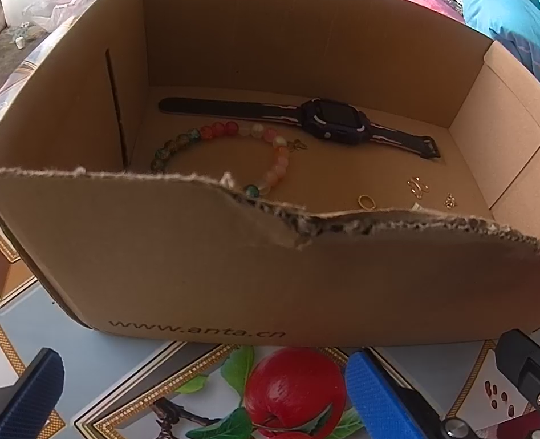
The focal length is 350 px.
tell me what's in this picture a cardboard box with a ragged front edge holds a dark watch, a beaded bracelet, a ring and some tiny gold-coloured pieces, and it sits on a patterned surface with red fruit printed on it.
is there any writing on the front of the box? yes, there's a web address printed near the bottom.
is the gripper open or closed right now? it's open
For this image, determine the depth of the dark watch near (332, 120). 0.260m
